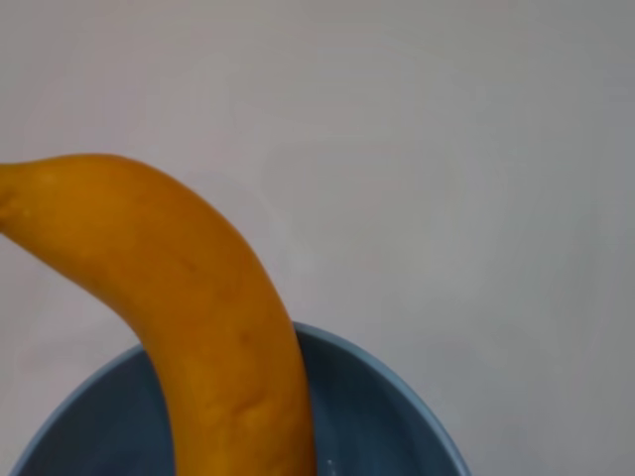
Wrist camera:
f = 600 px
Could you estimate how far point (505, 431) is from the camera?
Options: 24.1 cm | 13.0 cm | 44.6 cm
24.1 cm
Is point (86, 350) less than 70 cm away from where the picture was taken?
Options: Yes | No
Yes
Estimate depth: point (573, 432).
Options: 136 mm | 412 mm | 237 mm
237 mm
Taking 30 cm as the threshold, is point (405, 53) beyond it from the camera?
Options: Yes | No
Yes
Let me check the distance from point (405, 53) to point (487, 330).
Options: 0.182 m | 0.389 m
0.182 m
